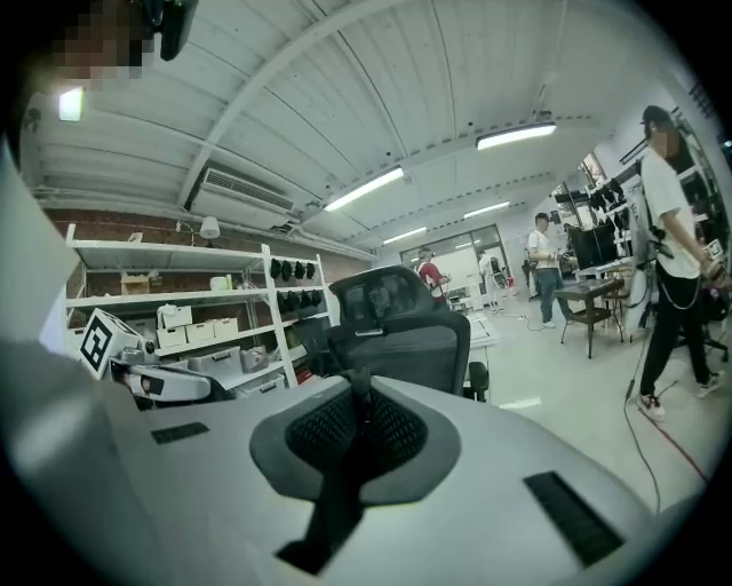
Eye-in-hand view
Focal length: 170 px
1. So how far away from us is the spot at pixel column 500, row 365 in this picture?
174.2 cm.
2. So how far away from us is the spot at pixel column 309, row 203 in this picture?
219.6 cm.
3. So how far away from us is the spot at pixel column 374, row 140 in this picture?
172.0 cm.
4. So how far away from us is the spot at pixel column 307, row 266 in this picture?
251.4 cm.
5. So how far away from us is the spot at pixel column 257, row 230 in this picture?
246.1 cm.
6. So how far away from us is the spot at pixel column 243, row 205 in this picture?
184.3 cm.
